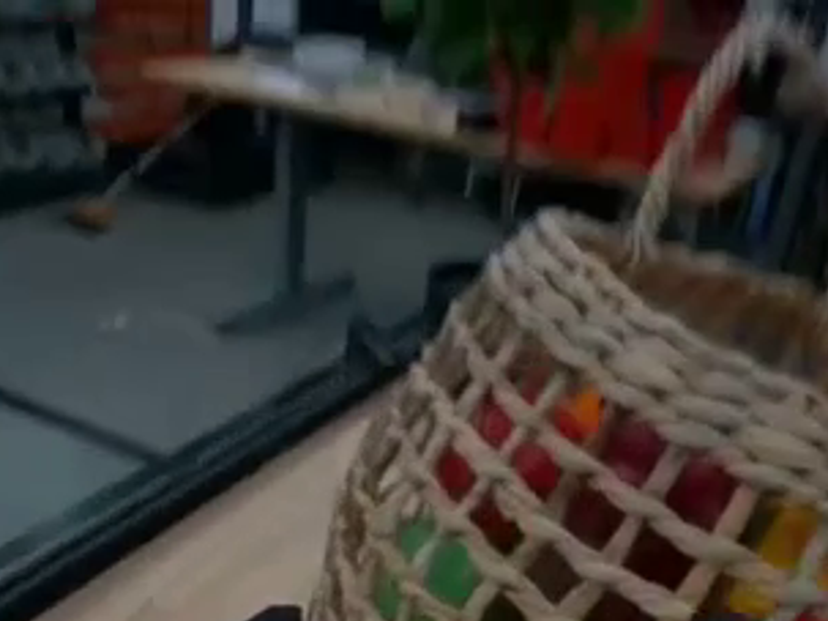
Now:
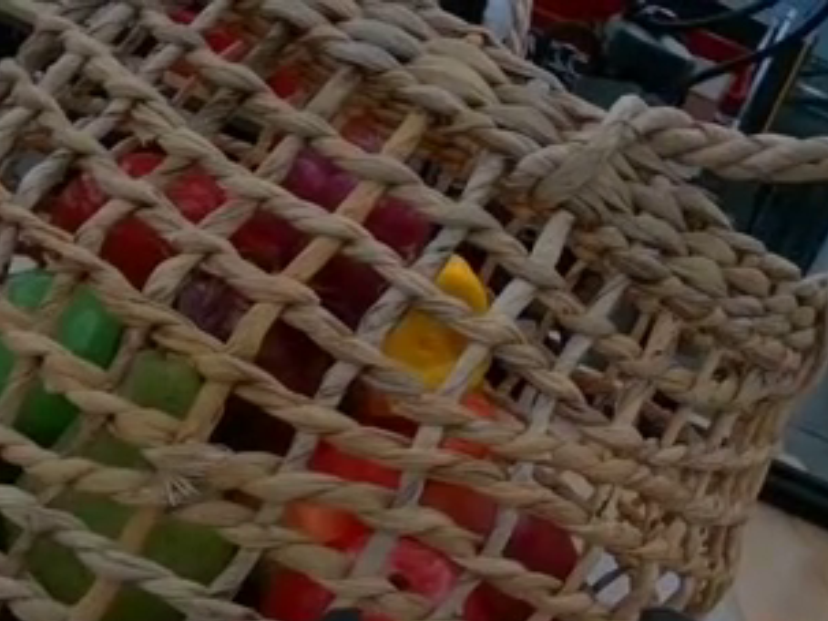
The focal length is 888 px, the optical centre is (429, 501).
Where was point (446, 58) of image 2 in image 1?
[769, 430]
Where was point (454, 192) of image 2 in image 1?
[793, 561]
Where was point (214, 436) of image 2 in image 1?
out of view
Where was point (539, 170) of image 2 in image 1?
out of view
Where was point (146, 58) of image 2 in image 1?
[504, 440]
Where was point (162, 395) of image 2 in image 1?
out of view
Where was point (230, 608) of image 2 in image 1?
out of view
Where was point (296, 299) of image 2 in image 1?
out of view
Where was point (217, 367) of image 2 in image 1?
out of view
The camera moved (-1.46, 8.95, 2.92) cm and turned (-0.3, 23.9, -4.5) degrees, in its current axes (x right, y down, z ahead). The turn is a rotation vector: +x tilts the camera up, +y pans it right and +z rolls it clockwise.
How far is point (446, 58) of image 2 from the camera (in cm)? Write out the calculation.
In image 1: (769, 430)
Lens distortion: small
Without the rotation = (769, 430) rotated by (0.3, -23.9, 4.5) degrees = (388, 441)
Disparity in y = 441 - 58 = 383 px
Pixels from centre = 441 - 501 = -60 px
Depth = (focal length × move down - pixels from centre × move ahead) / disparity = (888 × 8.95 - (-60) × 2.92) / 383 = (7947.6 - (-175.2)) / 383 = 8122.8 / 383 = 21.2 cm
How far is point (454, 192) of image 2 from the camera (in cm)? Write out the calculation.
In image 1: (793, 561)
Lens distortion: small
Without the rotation = (793, 561) rotated by (0.3, -23.9, 4.5) degrees = (399, 564)
Disparity in y = 564 - 192 = 372 px
Pixels from centre = 564 - 501 = 63 px
Depth = (focal length × move down - pixels from centre × move ahead) / disparity = (888 × 8.95 - 63 × 2.92) / 372 = (7947.6 - 183.96) / 372 = 7763.64 / 372 = 20.9 cm
